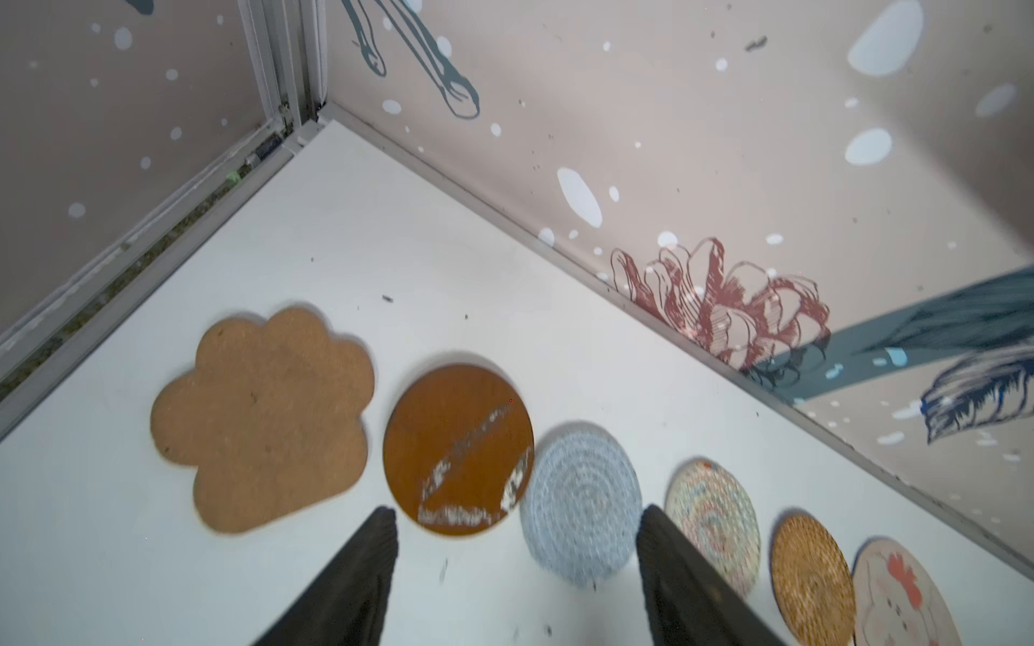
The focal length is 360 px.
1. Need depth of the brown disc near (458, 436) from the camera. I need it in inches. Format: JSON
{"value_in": 10.3}
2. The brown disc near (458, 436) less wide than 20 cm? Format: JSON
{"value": true}
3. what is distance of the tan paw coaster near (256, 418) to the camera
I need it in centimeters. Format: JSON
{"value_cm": 22.4}
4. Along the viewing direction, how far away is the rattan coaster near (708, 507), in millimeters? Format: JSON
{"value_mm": 326}
